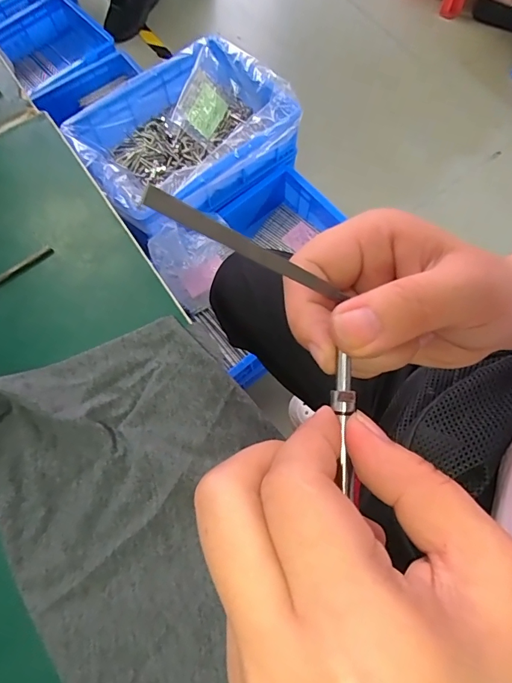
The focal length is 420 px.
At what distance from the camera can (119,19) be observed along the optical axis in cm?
120.2

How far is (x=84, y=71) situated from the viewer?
43.33 inches

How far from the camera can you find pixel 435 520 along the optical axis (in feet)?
0.370

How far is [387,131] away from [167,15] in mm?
776

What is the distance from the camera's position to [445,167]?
1210 mm

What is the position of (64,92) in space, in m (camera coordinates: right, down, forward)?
(-0.489, -0.635, 1.065)

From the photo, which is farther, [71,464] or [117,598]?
[71,464]

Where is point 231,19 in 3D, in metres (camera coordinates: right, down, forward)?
(-0.079, -1.015, 1.316)

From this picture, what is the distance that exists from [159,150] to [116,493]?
838mm

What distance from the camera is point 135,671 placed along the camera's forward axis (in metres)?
0.194

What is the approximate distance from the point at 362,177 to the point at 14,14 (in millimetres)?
1064

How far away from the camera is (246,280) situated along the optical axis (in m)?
0.523

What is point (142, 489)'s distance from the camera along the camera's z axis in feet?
0.712

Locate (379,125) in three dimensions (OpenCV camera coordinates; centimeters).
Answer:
(36.4, -63.8, 123.4)

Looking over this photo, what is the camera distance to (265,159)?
2.881 feet

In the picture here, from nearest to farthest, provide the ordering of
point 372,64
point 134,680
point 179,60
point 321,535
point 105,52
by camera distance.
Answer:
1. point 321,535
2. point 134,680
3. point 179,60
4. point 105,52
5. point 372,64

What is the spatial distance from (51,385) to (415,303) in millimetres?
198

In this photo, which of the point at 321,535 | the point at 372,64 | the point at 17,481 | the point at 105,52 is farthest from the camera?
the point at 372,64

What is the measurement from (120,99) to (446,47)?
1000 mm

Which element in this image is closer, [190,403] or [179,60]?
[190,403]

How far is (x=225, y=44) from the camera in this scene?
0.861 metres

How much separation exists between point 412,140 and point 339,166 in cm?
23.5

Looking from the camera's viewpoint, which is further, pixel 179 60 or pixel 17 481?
pixel 179 60
